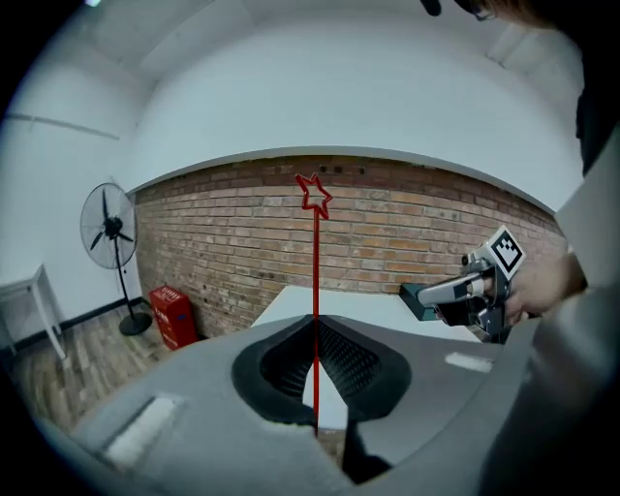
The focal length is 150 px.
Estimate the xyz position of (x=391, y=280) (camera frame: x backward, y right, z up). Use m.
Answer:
(-0.693, 0.414, -0.183)

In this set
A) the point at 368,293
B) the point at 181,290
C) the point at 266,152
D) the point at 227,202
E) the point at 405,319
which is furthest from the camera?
the point at 181,290

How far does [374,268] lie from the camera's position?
703mm

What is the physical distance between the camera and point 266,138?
22.98 inches

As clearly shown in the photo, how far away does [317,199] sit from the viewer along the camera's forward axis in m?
0.716

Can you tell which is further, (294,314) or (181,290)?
(181,290)

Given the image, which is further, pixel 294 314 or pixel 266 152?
pixel 266 152

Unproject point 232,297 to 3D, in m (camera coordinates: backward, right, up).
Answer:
(-0.878, -0.526, -0.352)

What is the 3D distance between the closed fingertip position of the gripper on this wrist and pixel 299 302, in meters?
0.550

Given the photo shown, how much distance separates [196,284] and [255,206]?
2.592ft

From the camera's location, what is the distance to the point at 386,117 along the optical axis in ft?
1.566

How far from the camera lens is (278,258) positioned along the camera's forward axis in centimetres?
78.5

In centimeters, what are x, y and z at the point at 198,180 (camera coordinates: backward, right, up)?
(-84.3, -81.4, 46.4)

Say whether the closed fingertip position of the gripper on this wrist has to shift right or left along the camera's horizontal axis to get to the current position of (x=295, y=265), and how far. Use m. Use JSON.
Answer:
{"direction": "left", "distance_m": 0.093}

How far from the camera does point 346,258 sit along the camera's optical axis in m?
0.722

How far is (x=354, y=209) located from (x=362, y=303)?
1.476ft

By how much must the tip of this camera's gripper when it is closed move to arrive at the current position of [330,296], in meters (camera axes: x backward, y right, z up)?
(-0.578, 0.084, -0.199)

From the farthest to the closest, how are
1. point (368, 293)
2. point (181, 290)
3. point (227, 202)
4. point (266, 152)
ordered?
point (181, 290)
point (227, 202)
point (368, 293)
point (266, 152)

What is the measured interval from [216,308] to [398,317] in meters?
1.150

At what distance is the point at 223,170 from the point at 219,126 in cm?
27.1

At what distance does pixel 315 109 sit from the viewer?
1.733ft

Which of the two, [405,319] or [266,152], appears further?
[266,152]

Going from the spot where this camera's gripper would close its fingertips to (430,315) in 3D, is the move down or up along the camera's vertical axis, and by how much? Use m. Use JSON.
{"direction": "down", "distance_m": 0.221}

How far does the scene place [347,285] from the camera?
736mm

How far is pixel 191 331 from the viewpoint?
87.6cm

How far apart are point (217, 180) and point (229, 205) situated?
209mm

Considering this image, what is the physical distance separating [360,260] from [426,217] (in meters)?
0.410
